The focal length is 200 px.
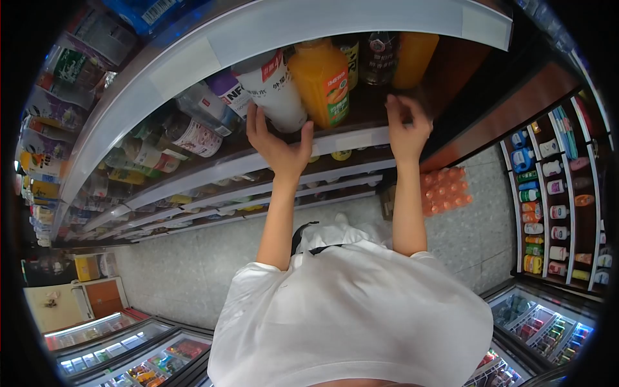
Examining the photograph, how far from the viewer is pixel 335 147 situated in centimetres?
35.5

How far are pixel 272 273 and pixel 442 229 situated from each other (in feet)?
4.582

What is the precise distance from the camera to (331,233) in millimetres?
480

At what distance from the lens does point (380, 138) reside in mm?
345

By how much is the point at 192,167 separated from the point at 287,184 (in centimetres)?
25.3

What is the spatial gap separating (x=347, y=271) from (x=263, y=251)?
18.7 centimetres

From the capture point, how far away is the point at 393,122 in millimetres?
258

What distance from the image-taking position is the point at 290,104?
280 mm

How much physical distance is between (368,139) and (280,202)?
19.9cm

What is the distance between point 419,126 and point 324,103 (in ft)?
0.460

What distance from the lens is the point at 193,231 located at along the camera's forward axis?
65.87 inches

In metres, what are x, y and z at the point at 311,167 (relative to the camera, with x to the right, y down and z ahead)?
(-0.016, -0.105, 0.625)

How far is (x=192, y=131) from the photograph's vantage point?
0.881 feet

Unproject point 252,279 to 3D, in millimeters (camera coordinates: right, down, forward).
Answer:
(-120, 147, 337)

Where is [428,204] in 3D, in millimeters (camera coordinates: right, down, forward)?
(435, 15, 685)

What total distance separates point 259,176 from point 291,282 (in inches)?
18.17

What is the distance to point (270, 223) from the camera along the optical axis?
0.369 metres

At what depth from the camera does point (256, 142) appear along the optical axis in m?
0.294
